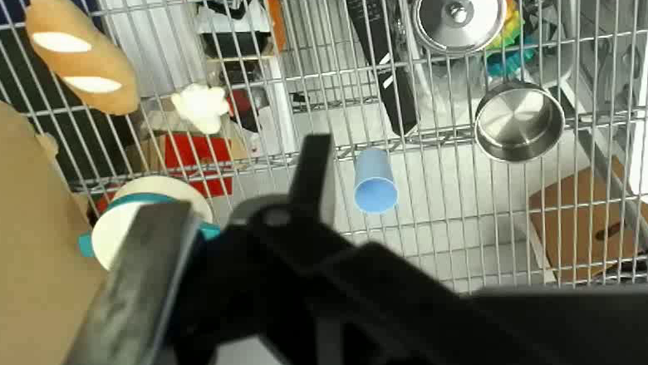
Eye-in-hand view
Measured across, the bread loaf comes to 60 mm.
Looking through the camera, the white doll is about 620 mm away.
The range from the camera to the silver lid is 615 mm.
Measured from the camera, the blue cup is 653 mm away.
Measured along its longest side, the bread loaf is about 142 mm.
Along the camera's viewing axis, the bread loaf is 578 mm out.
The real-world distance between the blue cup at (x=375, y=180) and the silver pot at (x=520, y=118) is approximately 173 mm.
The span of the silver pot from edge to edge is 97 mm.
